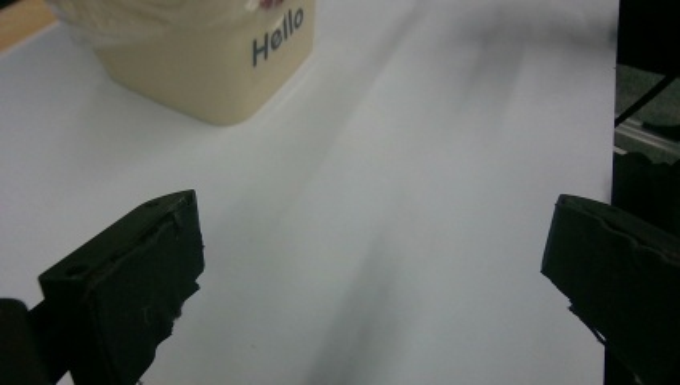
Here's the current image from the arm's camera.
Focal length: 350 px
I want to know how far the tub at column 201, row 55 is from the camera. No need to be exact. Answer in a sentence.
In this image, the depth of the tub at column 201, row 55 is roughly 22 centimetres.
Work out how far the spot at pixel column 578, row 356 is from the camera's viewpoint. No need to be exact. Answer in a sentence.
The camera is separated from the spot at pixel column 578, row 356 by 20 centimetres.
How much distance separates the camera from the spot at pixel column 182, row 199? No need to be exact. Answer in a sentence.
From the lens, the spot at pixel column 182, row 199 is about 8 centimetres away.
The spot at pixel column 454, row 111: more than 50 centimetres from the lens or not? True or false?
False
